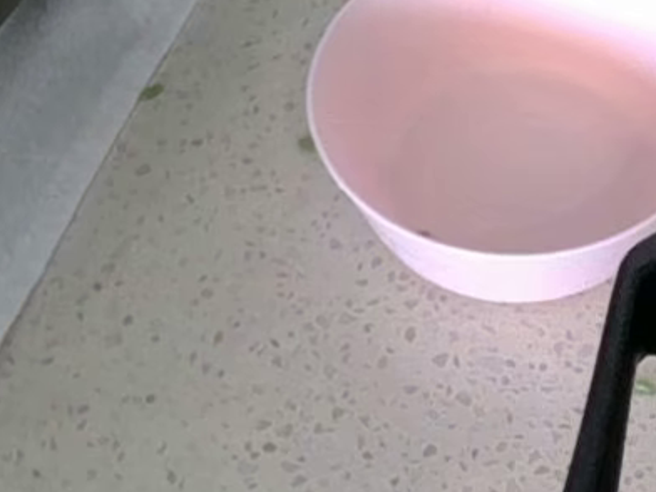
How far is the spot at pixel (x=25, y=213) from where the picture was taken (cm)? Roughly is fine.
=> 36 centimeters
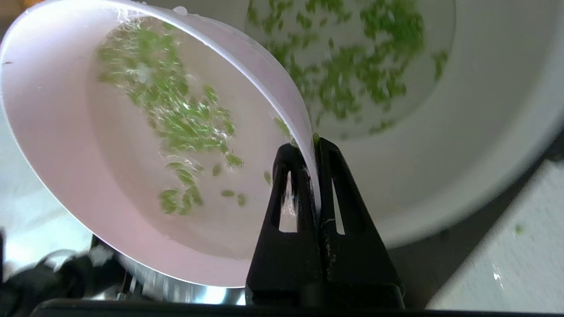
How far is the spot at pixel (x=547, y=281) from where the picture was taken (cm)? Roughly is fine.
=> 30 centimeters
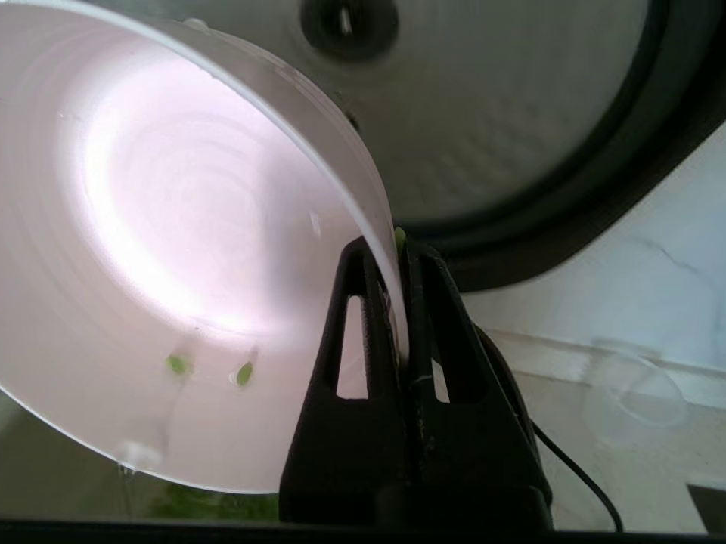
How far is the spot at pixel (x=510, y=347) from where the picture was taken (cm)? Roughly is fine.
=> 53 centimeters
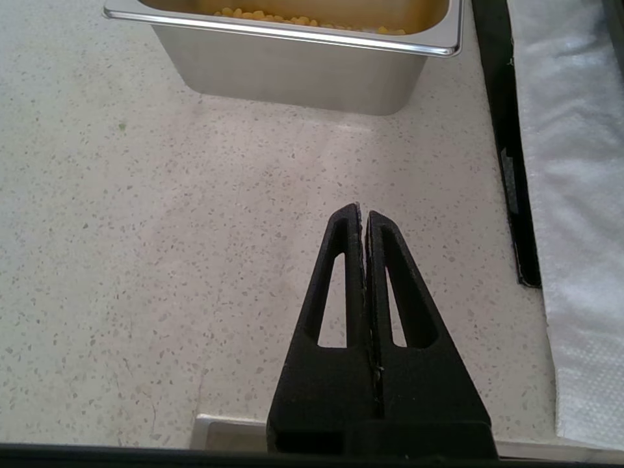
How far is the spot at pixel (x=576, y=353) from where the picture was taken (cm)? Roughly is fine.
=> 25 centimeters
